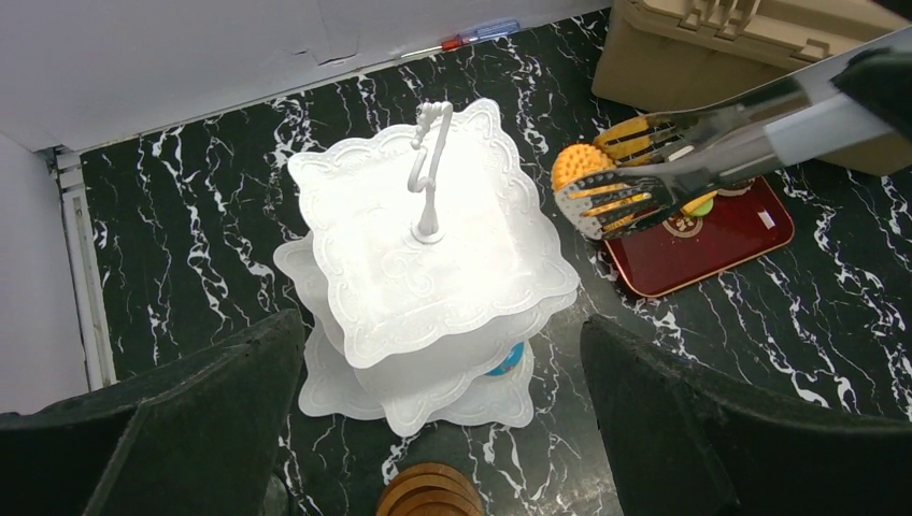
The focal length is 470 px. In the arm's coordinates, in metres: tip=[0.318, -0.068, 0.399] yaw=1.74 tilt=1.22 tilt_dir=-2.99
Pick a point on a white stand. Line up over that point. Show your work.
White stand: at (426, 309)
Spot straight below the gripper: (425, 385)
Offset right in the picture: about -0.002 m
Offset up in the picture: about 0.033 m
Picture right, in the arm's axes = (cos(yaw), sin(yaw)) = (cos(1.74), sin(1.74)) = (-0.168, 0.986)
Picture up, in the arm's axes = (-sin(yaw), cos(yaw)) = (-0.986, -0.168)
Move = offset right * picture right + offset up * picture up = -0.002 * (-0.168, 0.986) + 0.033 * (-0.986, -0.168) = (-0.032, -0.008) m
New position = tip + move = (0.318, -0.068) + (-0.032, -0.008) = (0.286, -0.076) m
Distance to move = sqrt((-0.032)^2 + (-0.008)^2) = 0.033 m
Lined up before the move (within 0.02 m)? 0.033 >= 0.02, so no
